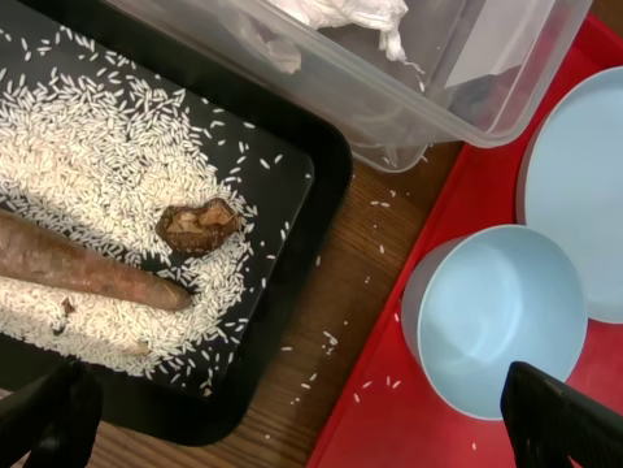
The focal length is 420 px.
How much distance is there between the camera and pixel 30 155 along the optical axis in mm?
222

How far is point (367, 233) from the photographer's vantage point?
0.915 ft

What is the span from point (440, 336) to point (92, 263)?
22.5 cm

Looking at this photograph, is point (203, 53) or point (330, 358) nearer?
point (203, 53)

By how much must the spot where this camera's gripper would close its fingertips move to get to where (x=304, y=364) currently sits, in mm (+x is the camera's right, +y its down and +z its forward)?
(-2, 51, 179)

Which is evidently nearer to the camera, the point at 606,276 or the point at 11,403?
the point at 11,403

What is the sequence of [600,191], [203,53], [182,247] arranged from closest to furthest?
[203,53] → [182,247] → [600,191]

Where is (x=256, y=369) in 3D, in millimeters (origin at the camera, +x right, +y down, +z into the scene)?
(-31, 77, 237)

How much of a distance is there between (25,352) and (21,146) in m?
0.11

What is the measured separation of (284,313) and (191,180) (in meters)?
0.09

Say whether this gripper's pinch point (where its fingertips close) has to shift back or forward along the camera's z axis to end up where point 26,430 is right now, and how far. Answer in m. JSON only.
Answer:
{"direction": "back", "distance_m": 0.025}

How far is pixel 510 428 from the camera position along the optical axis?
9.3cm

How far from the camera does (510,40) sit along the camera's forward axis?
0.695ft

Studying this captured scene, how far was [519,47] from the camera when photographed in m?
0.20

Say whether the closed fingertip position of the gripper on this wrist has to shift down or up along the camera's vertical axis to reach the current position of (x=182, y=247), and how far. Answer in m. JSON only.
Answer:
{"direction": "up", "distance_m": 0.026}

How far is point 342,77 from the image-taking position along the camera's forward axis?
181 mm

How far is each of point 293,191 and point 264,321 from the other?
0.267 feet

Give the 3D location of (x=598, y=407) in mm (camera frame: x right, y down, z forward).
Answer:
(48, 29, 71)

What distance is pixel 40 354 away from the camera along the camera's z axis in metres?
0.23

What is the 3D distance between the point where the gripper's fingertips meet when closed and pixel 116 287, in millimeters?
159

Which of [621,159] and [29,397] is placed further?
[621,159]

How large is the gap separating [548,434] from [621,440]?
0.061 ft

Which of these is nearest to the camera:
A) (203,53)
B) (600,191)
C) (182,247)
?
(203,53)

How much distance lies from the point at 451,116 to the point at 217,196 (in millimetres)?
138

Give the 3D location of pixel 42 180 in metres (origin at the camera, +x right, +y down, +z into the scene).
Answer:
(-0.146, -0.029, 0.224)

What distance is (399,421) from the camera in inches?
11.53

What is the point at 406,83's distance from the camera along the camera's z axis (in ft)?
0.87
